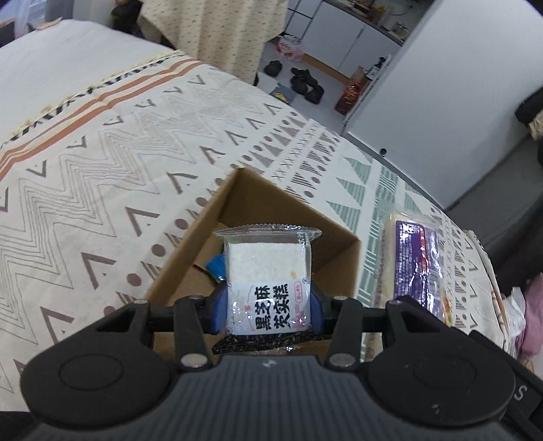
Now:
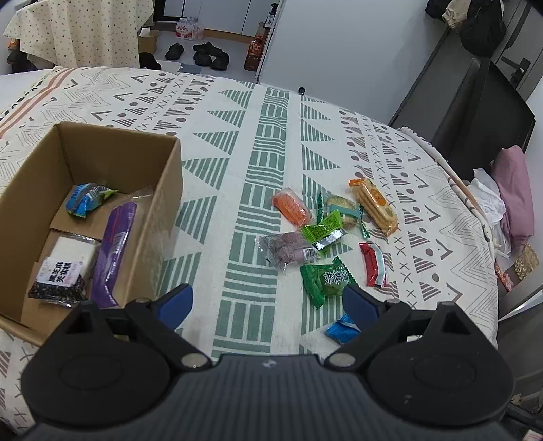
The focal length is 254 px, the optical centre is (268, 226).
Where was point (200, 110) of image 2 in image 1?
[330, 173]
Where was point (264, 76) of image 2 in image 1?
[354, 126]
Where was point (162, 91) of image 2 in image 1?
[294, 135]
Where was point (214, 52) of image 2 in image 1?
[311, 82]
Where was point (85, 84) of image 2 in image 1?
[213, 88]
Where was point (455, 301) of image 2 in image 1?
hidden
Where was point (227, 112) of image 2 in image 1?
[351, 184]
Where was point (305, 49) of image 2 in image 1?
[400, 114]
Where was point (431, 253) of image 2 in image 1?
hidden
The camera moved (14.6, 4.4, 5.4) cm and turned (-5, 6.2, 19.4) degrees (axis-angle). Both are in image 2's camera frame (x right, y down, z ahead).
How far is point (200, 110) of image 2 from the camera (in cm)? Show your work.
Match in image 1: (330, 173)
Lens distortion: too large to triangulate
Depth by eye ≈ 41.8 cm
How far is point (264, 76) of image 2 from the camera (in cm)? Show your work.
Match in image 1: (354, 126)
Lens distortion: too large to triangulate
Depth by eye ≈ 132.7 cm
